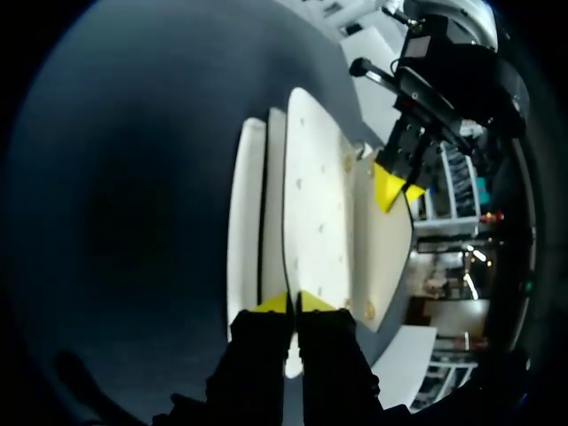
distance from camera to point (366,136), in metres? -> 0.361 metres
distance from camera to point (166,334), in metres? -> 0.089 metres
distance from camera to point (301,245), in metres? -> 0.121 metres
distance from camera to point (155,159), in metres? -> 0.097 metres
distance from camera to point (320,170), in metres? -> 0.146 metres
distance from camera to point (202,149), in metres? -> 0.123 metres
